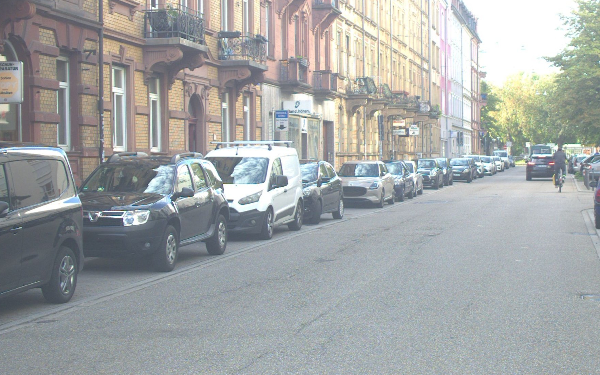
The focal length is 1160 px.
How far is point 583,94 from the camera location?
6605cm

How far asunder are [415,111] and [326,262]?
54.1 m

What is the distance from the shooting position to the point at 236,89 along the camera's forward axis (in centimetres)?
3626

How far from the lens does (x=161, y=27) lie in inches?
1186

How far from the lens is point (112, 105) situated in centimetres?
2644

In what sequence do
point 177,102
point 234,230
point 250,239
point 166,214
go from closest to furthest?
point 166,214
point 234,230
point 250,239
point 177,102

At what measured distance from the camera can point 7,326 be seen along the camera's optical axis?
1163 cm

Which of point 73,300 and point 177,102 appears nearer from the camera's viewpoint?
point 73,300

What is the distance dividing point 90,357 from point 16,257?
241cm

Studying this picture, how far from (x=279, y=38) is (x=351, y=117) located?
14.0 metres

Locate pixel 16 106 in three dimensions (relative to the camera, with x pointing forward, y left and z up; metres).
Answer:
(23.13, 5.64, 1.60)

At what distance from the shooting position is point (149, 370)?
348 inches

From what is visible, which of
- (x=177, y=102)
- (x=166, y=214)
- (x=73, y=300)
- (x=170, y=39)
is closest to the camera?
(x=73, y=300)

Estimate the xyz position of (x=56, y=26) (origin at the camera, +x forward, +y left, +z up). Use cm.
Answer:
(2373, 497, 326)

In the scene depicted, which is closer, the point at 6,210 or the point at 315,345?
the point at 315,345

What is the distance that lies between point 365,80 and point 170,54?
30281 mm

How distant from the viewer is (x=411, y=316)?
1159 centimetres

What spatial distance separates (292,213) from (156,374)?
1468 centimetres

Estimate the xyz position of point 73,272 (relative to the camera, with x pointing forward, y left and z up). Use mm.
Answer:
(13329, 2596, -971)

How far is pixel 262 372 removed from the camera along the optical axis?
863 cm

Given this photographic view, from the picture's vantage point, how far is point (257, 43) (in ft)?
124

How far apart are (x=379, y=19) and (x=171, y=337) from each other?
5370cm

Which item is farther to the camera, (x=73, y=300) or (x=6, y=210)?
(x=73, y=300)
